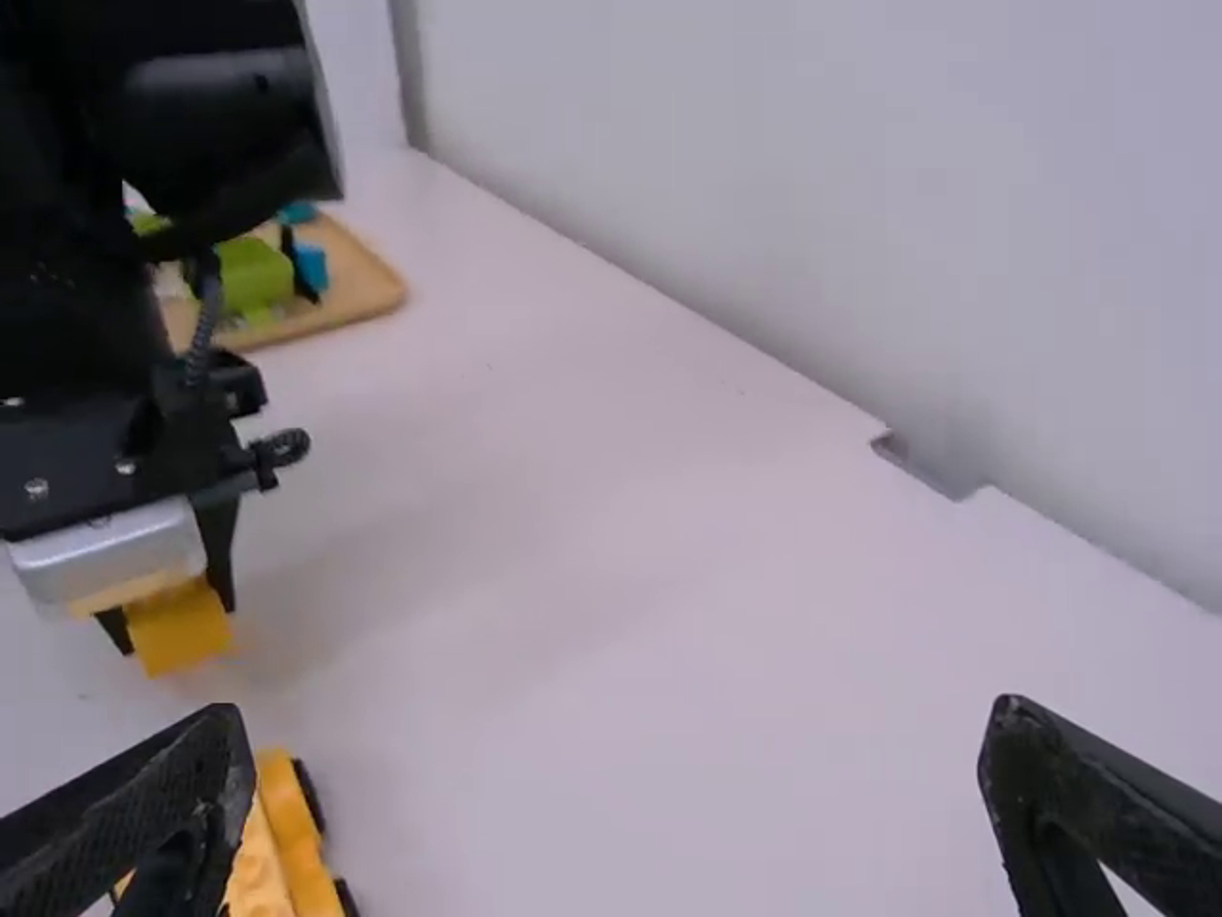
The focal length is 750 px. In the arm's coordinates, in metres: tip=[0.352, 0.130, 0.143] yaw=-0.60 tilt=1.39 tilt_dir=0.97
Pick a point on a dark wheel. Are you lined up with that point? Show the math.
Dark wheel: at (298, 765)
Where the gripper would land if lowered vertically: below the image
Gap right in the image: about -0.107 m
Gap up in the image: about 0.092 m
Image right, in the arm's axes = (cos(yaw), sin(yaw)) = (cos(-0.60), sin(-0.60)) = (0.825, -0.565)
Image up, in the arm's axes = (-sin(yaw), cos(yaw)) = (0.565, 0.825)
Move = gap right * image right + gap up * image up = -0.107 * (0.825, -0.565) + 0.092 * (0.565, 0.825) = (-0.036, 0.136) m
Goal = tip + move = (0.352, 0.130) + (-0.036, 0.136) = (0.316, 0.266) m
Length of the move = sqrt((-0.036)^2 + 0.136^2) = 0.141 m
Lined up (within 0.02 m)? 0.141 >= 0.02, so no
